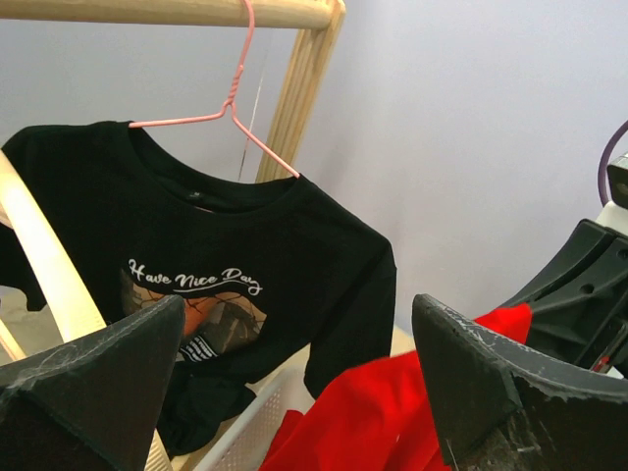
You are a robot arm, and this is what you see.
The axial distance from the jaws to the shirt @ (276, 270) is 19.7cm.
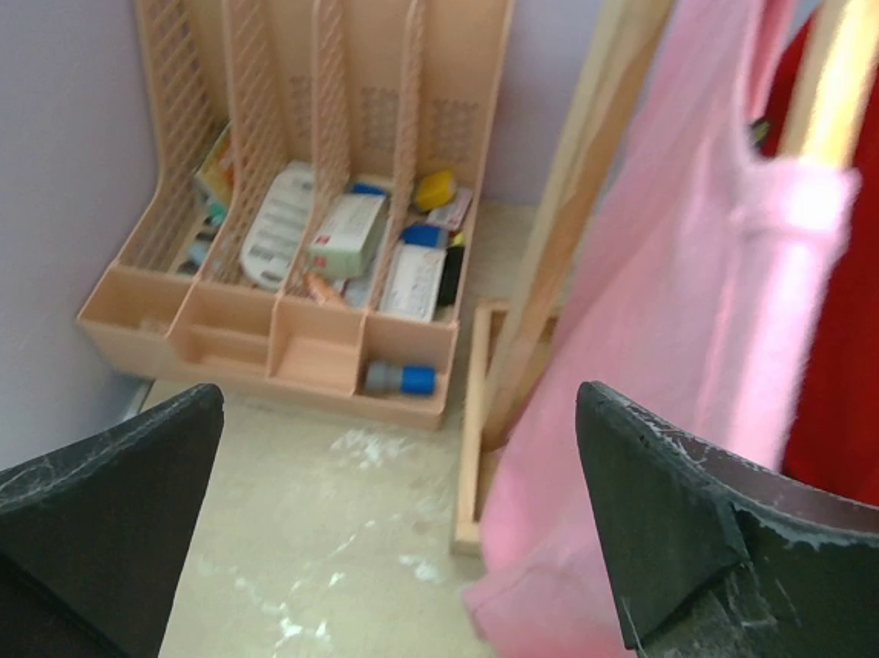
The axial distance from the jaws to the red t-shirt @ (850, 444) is 11.2cm.
